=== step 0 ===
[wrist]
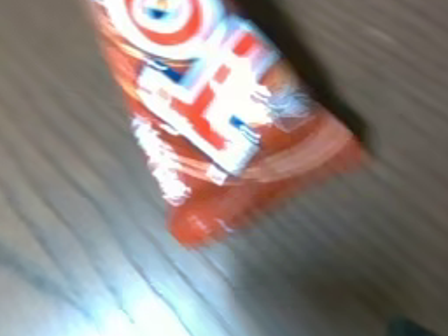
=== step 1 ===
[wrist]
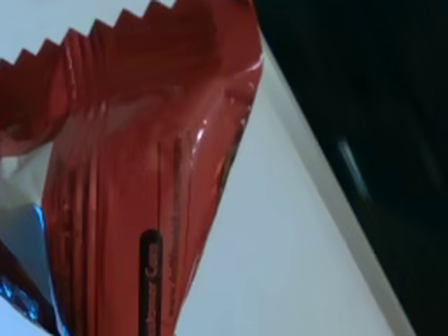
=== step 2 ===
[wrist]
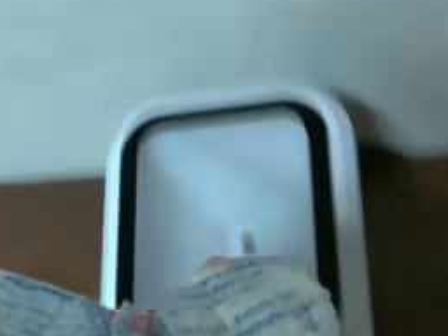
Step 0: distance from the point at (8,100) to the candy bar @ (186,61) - 3.0 inches
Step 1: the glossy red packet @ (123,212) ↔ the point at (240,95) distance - 0.9 inches
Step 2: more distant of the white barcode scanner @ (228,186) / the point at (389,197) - the point at (389,197)
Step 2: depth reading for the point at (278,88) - 8.0 inches
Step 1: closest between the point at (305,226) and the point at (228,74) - the point at (228,74)
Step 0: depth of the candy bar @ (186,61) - 5.8 inches
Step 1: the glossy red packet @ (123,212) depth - 2.8 inches
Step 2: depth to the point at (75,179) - 12.5 inches
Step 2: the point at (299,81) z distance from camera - 10.1 inches
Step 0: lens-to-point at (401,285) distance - 5.7 inches
